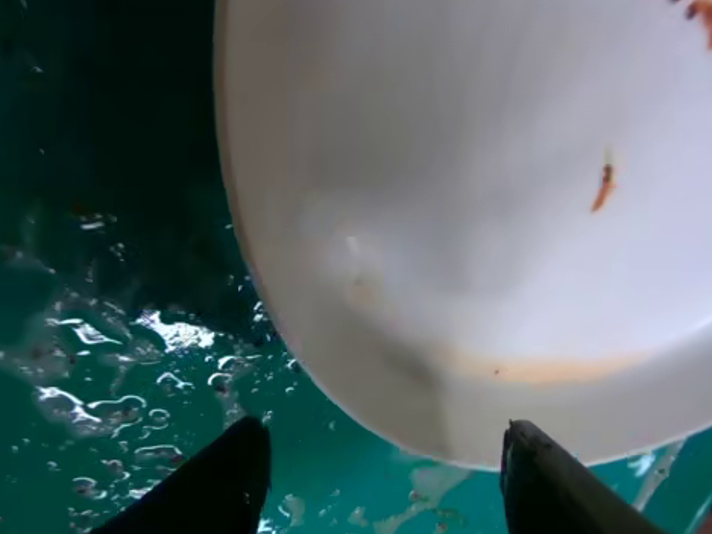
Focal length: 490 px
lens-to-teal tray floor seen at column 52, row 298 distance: 0.099 metres
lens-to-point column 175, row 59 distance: 0.086 metres
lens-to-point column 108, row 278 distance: 0.100 metres
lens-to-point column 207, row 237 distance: 0.101 metres
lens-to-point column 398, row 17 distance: 0.086 metres
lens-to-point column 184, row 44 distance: 0.085 metres
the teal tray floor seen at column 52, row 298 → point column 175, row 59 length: 0.052 metres
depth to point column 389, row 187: 0.101 metres
